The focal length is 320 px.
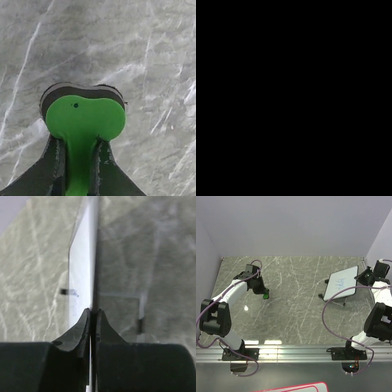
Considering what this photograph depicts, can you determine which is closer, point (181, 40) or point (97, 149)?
point (97, 149)

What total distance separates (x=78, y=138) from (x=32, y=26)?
0.342ft

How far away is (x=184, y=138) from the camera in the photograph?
0.299m

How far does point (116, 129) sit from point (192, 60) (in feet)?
0.522

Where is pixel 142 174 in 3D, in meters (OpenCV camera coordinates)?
(0.042, 0.072, 0.297)

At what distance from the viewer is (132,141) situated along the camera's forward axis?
0.906 ft

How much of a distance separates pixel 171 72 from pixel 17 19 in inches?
5.14

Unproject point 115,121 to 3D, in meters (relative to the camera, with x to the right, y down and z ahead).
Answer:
(0.007, 0.009, 0.129)

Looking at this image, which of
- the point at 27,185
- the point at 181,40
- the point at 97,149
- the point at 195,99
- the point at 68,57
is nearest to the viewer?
the point at 27,185

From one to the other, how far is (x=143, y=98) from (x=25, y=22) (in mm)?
114

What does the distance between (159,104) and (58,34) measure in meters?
0.109

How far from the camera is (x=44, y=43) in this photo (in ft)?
0.698

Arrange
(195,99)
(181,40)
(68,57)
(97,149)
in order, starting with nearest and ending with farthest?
(97,149) → (68,57) → (181,40) → (195,99)

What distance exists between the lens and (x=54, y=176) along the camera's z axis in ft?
0.313

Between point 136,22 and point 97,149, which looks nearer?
point 97,149

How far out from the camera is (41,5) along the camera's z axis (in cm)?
20.3

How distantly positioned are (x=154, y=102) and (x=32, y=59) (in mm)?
110

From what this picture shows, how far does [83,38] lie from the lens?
222 millimetres

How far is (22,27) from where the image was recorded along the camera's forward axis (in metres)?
0.203

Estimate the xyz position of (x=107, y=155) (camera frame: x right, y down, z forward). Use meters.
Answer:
(0.003, 0.021, 0.117)

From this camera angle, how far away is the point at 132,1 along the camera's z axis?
22.5 centimetres

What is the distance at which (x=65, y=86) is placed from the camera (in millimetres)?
132

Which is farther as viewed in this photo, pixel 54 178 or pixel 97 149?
pixel 97 149
